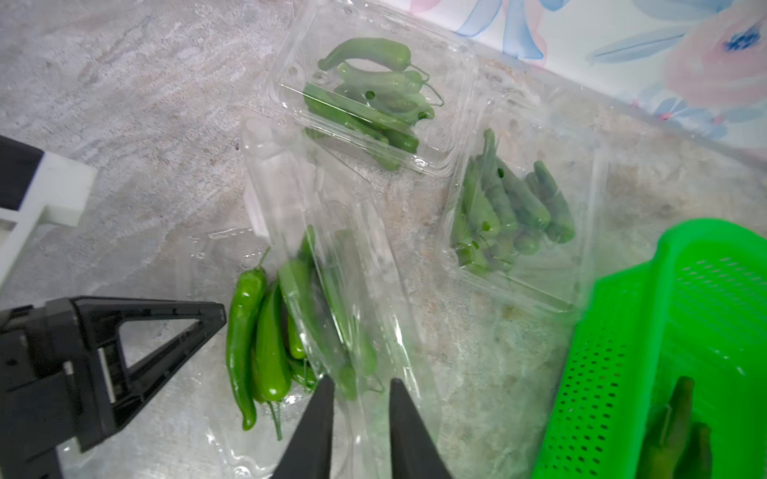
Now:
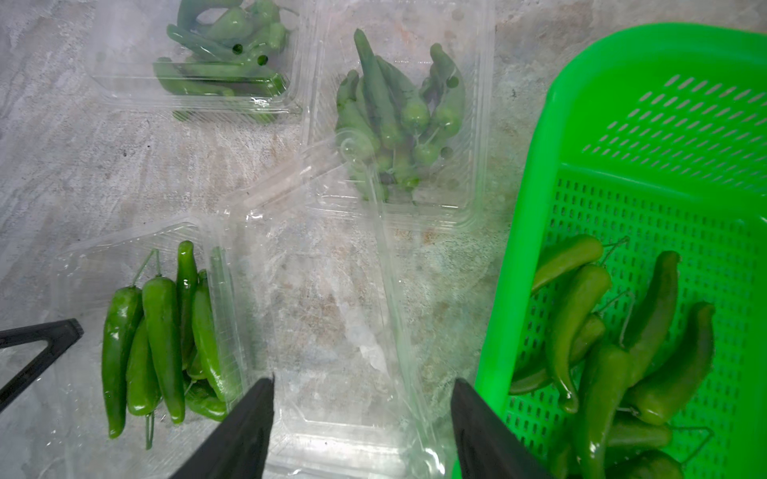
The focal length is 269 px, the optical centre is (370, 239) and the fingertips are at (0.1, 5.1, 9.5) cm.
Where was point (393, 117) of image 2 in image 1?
[512, 211]
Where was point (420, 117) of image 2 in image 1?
[543, 220]
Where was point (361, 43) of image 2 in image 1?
[490, 141]
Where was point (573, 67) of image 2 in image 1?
[685, 227]
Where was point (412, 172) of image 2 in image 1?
[514, 257]
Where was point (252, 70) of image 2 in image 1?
[401, 127]
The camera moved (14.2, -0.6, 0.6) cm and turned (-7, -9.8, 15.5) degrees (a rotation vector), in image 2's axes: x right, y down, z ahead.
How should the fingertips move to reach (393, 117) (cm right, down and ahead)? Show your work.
In image 1: (512, 211)
Lens distortion: small
Without the rotation = (512, 211) rotated by (7, 9.8, -15.5) degrees = (563, 123)
Disparity in x = 563 - 393 = 170 px
Pixels from centre = 563 - 370 = 193 px
Depth = (focal length · move right - pixels from centre · move ahead) / disparity = (269 · 14.2 - 193 · 0.6) / 170 = (3819.8 - 115.8) / 170 = 3704 / 170 = 21.8 cm
Right of the camera ≈ 1.9 cm
Down from the camera ≈ -9.2 cm
Offset = (right, down, depth) - fingertips = (1.9, -9.2, 21.8) - (0.1, 5.1, 9.5) = (1.8, -14.3, 12.3) cm
Would the fingertips close on that exact spot? no
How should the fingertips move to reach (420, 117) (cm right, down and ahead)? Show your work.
In image 1: (543, 220)
Lens distortion: small
Without the rotation = (543, 220) rotated by (7, 9.8, -15.5) degrees = (604, 121)
Disparity in x = 604 - 420 = 184 px
Pixels from centre = 604 - 370 = 234 px
Depth = (focal length · move right - pixels from centre · move ahead) / disparity = (269 · 14.2 - 234 · 0.6) / 184 = (3819.8 - 140.4) / 184 = 3679.4 / 184 = 20.0 cm
Right of the camera ≈ 3.7 cm
Down from the camera ≈ -8.5 cm
Offset = (right, down, depth) - fingertips = (3.7, -8.5, 20.0) - (0.1, 5.1, 9.5) = (3.6, -13.6, 10.5) cm
Would the fingertips close on that exact spot? no
